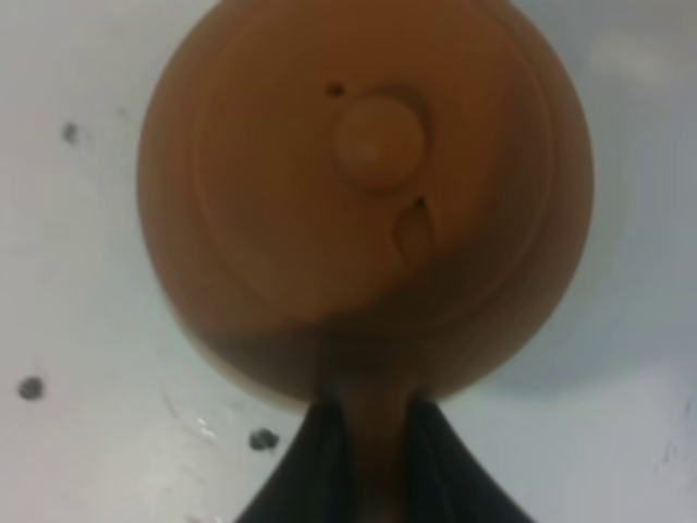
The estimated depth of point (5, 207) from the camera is 7in.
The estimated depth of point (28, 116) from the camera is 7in.
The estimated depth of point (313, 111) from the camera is 6in.
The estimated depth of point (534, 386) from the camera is 7in.
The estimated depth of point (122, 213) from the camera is 7in.
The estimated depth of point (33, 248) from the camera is 7in.
